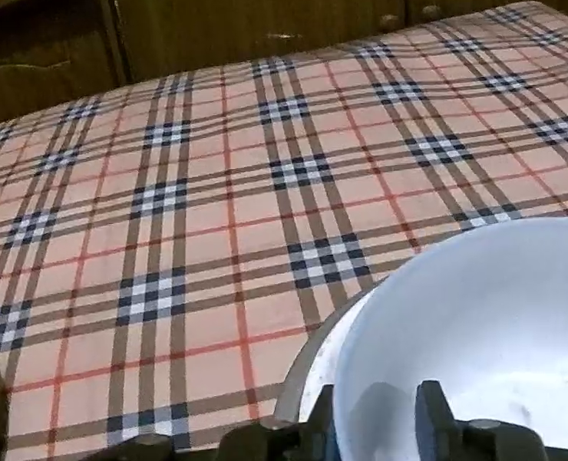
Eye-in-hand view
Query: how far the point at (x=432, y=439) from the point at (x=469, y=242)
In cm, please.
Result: Approx. 7.9 cm
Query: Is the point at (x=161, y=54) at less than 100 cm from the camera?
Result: Yes
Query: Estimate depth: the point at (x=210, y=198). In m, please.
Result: Approx. 0.382 m
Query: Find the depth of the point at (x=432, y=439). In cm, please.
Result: Approx. 10.3 cm
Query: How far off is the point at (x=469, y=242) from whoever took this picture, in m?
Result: Approx. 0.167 m
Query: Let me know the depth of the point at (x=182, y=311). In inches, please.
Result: Approx. 11.7 in
